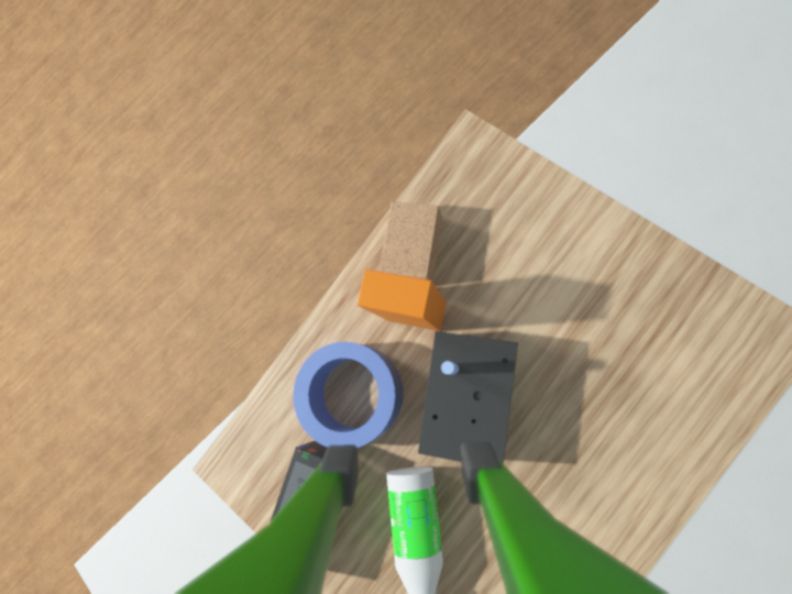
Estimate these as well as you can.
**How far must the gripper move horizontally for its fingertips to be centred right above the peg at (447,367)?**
Around 34 millimeters.

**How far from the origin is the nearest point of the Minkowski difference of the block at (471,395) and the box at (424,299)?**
Around 4 millimeters.

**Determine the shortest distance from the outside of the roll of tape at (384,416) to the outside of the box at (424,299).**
Around 34 millimeters.

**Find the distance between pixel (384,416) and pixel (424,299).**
Around 145 millimeters.

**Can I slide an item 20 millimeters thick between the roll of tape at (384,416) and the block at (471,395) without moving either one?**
Yes.

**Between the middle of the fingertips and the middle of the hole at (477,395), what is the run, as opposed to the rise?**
Around 5 millimeters.

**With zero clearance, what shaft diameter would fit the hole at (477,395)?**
Around 10 millimeters.

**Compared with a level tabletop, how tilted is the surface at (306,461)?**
Around 0 deg.

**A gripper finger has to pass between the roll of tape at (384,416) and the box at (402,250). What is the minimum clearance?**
Around 78 millimeters.

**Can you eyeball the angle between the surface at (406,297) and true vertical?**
Around 90 deg.

